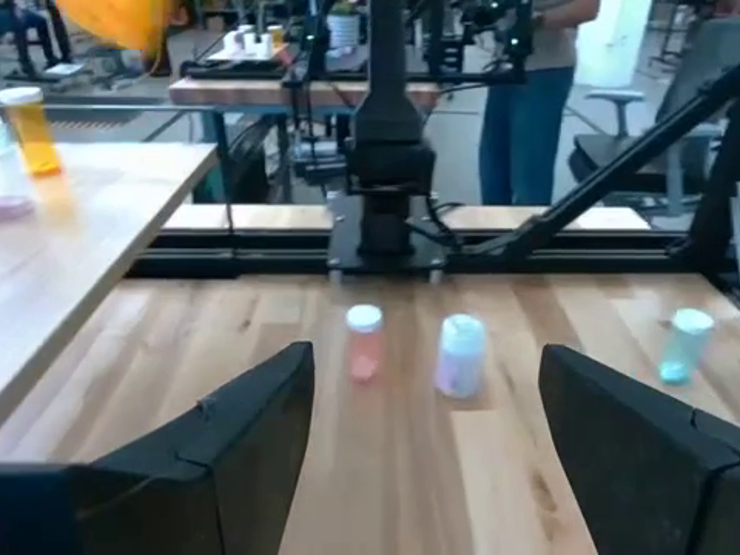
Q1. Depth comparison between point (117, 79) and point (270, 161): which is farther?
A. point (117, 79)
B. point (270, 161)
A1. A.

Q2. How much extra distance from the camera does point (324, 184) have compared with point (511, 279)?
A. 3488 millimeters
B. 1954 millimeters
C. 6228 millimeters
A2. B.

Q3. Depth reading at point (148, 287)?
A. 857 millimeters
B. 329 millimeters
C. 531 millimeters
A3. C.

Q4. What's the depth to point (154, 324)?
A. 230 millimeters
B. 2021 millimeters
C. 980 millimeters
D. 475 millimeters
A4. D.

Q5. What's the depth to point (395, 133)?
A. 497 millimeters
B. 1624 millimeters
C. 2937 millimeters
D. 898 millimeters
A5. A.

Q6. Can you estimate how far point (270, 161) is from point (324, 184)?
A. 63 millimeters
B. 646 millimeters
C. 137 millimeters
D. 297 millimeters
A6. D.

